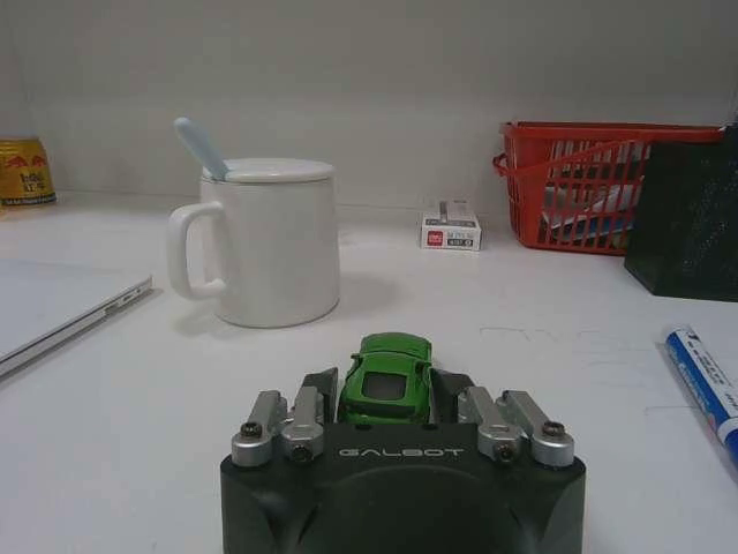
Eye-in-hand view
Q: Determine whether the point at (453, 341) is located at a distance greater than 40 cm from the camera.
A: no
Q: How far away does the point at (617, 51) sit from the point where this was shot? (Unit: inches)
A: about 19.9 in
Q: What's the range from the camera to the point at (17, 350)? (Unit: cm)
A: about 23.6 cm
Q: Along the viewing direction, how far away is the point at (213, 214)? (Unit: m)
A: about 0.254 m
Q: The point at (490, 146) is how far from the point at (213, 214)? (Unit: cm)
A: about 41.8 cm
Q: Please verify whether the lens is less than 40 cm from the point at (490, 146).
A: no
